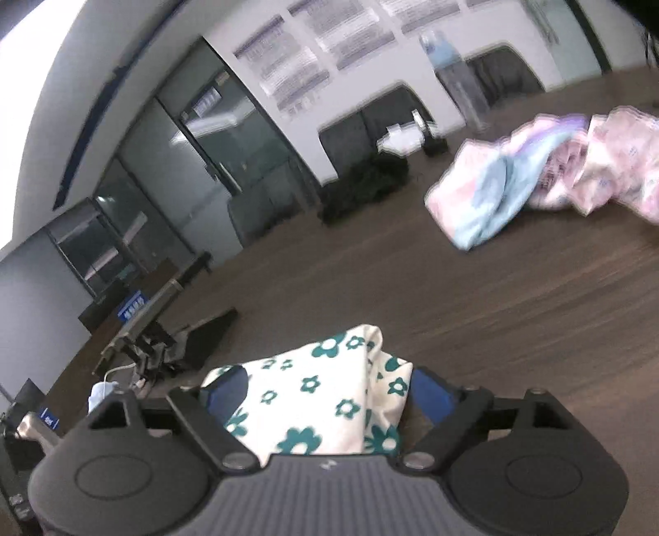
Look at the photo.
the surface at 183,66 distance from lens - 2.27 meters.
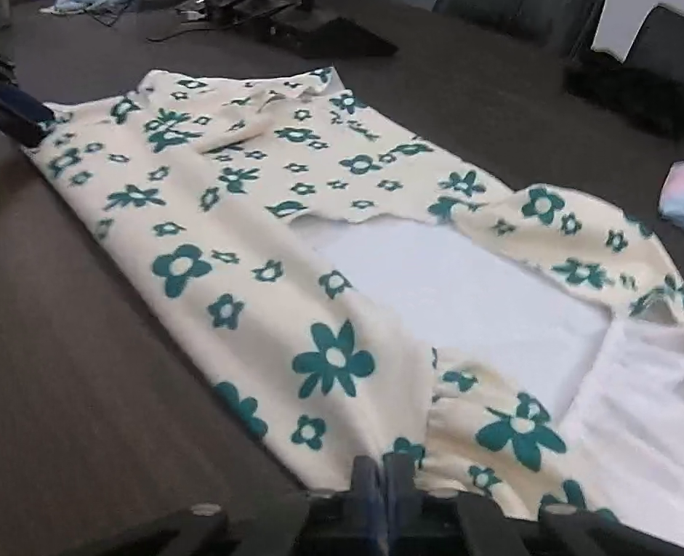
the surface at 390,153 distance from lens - 0.38 meters.
